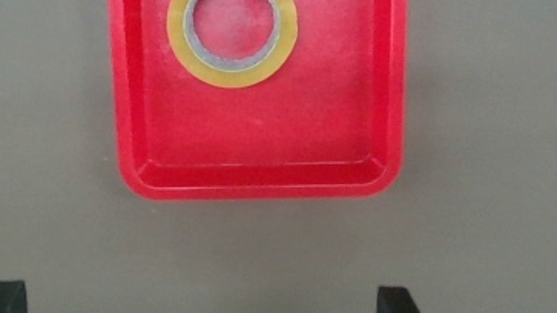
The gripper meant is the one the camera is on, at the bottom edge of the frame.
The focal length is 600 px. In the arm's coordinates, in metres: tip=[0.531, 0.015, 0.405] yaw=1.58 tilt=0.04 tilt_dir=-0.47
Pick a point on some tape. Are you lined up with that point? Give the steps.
Tape: at (220, 72)
Spot straight below the gripper: (238, 87)
Offset right in the image ≈ -0.016 m
Offset up in the image ≈ 0.013 m
Image right, in the arm's axes = (cos(yaw), sin(yaw)) = (cos(1.58), sin(1.58)) = (-0.009, 1.000)
Image up, in the arm's axes = (-sin(yaw), cos(yaw)) = (-1.000, -0.009)
Move = offset right · image right + offset up · image up = -0.016 · (-0.009, 1.000) + 0.013 · (-1.000, -0.009) = (-0.013, -0.016) m
Target = tip + move = (0.531, 0.015) + (-0.013, -0.016) = (0.518, -0.001) m
Length of the move = √((-0.013)² + (-0.016)²) = 0.021 m
Lined up (within 0.02 m)? 0.021 ≥ 0.02, so no
